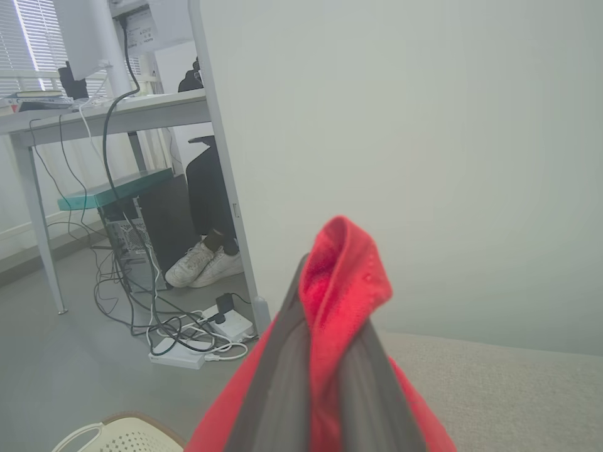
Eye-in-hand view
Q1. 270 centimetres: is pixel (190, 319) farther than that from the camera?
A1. No.

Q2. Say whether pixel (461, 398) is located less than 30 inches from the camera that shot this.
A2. Yes.

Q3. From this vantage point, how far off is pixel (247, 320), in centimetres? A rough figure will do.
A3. Around 113 centimetres.

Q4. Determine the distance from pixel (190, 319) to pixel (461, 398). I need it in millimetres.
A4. About 1077 millimetres apart.

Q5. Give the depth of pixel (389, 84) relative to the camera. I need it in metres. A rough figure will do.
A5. The camera is 0.56 metres from pixel (389, 84).

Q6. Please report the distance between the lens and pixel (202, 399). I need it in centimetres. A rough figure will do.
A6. About 84 centimetres from the camera.

